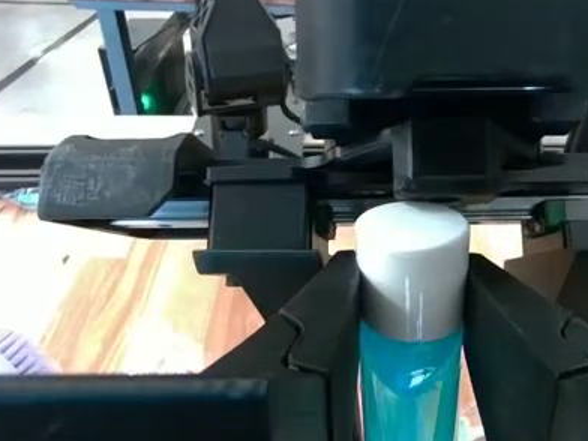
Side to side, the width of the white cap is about 2 centimeters.
